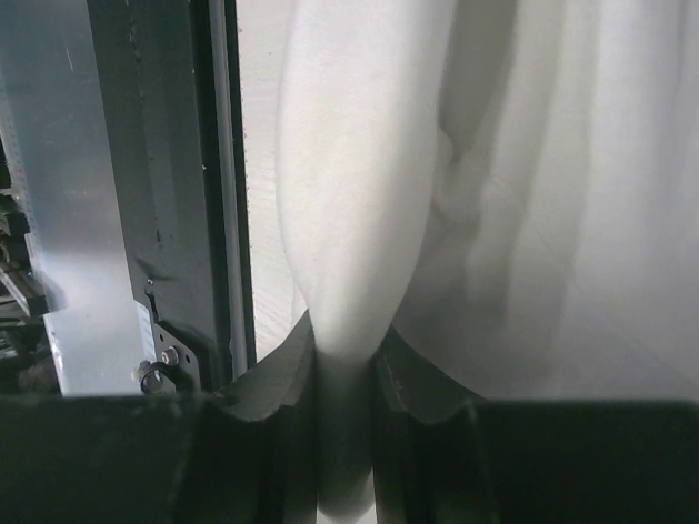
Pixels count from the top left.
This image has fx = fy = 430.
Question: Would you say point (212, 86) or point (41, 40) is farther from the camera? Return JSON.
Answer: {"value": "point (41, 40)"}

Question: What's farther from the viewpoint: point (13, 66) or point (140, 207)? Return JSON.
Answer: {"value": "point (13, 66)"}

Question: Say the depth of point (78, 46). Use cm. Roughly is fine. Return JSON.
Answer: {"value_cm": 32}

